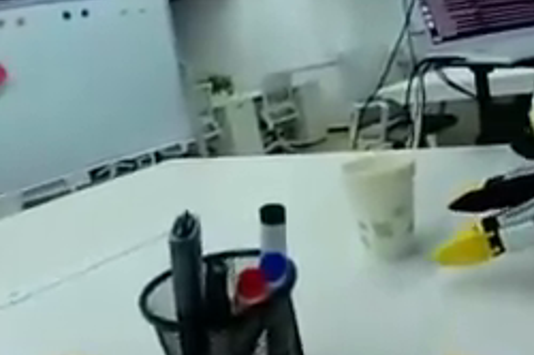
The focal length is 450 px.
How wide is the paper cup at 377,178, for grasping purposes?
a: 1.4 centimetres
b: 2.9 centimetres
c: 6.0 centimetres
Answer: c
